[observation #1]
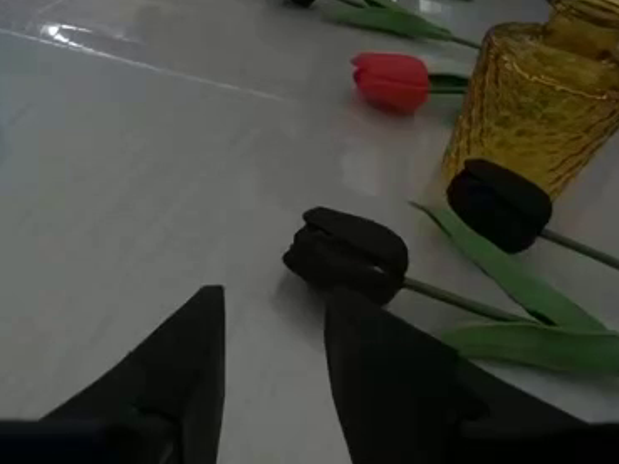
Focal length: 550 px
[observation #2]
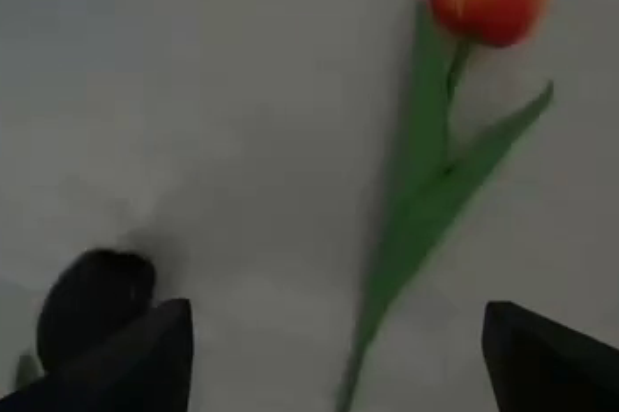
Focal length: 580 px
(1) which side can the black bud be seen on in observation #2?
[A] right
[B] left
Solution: B
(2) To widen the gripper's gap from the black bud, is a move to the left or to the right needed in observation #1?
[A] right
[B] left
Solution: B
